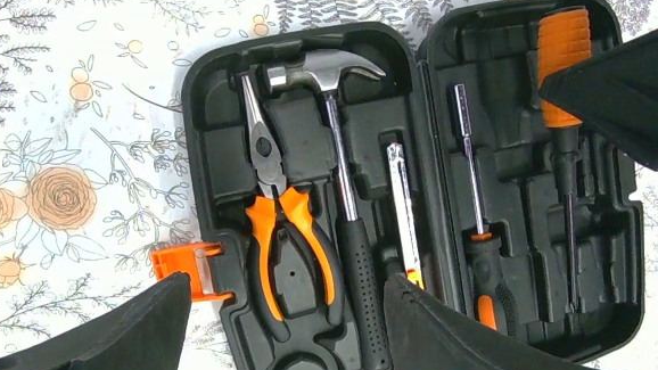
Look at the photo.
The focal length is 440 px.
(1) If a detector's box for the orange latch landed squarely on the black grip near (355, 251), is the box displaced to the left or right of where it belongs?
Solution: right
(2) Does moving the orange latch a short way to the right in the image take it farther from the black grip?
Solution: no
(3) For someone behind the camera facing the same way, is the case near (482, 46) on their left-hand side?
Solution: no
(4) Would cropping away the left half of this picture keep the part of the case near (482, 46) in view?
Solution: yes
